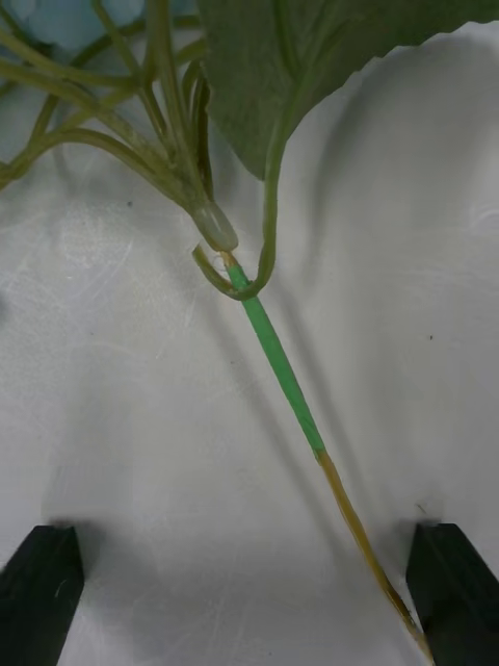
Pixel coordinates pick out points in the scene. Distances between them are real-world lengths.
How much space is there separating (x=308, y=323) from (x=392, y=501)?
0.049 metres

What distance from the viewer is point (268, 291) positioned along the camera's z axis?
9.0 cm

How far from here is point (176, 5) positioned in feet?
0.282

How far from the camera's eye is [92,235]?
3.48 inches

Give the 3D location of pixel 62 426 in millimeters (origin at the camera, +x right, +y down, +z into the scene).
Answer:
(-43, 22, 95)

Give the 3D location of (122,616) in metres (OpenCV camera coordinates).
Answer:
(-0.033, 0.074, 0.105)

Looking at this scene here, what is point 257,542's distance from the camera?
3.99 inches

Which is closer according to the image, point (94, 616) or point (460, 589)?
point (460, 589)

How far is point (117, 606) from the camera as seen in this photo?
0.105 meters

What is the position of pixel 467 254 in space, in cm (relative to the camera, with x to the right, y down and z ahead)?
(4.8, -1.7, 8.8)

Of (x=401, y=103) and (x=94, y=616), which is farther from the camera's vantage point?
(x=94, y=616)

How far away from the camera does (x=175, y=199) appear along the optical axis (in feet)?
0.284

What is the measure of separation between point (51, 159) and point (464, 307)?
96 millimetres

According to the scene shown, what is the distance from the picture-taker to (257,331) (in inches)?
3.55

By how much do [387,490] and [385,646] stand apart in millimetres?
46

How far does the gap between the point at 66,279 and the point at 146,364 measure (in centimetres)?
2.6

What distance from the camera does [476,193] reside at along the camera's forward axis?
0.086 metres

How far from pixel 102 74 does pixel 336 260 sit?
0.215ft

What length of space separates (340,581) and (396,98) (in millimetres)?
114

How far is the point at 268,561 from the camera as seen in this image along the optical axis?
10.2 cm
